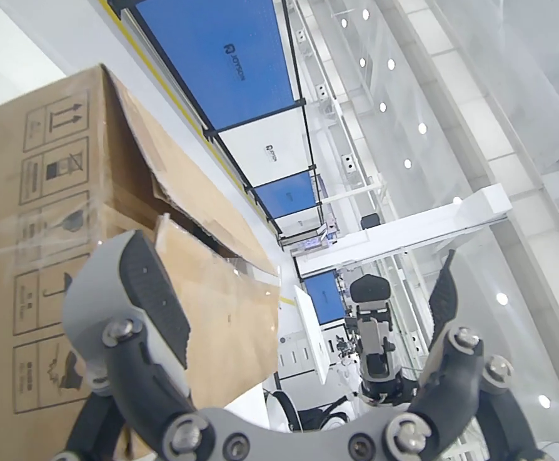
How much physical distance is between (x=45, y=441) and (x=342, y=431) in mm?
153

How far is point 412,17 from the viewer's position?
5529 millimetres

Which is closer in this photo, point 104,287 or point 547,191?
point 104,287

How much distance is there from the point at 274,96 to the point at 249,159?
104.0 centimetres

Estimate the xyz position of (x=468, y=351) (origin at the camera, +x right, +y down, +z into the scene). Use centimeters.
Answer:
(4.8, 3.1, 7.2)

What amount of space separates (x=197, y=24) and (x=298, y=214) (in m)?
3.79

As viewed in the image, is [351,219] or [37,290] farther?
[351,219]

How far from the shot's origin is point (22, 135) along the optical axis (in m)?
0.20

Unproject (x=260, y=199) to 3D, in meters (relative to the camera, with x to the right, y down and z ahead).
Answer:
(-0.299, -0.507, 4.907)

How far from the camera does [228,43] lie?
8.046ft

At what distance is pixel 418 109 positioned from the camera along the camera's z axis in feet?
19.78

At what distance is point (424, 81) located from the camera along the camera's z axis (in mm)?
5924

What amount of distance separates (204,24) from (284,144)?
169.7 centimetres

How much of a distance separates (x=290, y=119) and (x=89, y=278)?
139.49 inches

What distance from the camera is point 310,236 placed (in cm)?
611.2

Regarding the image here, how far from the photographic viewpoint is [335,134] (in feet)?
21.83

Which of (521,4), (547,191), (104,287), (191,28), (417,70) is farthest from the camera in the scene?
(417,70)

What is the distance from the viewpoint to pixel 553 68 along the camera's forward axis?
3920mm

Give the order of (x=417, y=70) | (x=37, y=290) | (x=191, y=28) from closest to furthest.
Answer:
(x=37, y=290) < (x=191, y=28) < (x=417, y=70)

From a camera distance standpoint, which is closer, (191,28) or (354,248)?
(191,28)

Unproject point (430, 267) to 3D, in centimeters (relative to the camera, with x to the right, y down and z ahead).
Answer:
(343.9, 84.3, 655.3)

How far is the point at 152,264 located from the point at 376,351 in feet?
1.11

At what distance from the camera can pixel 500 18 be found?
4356mm
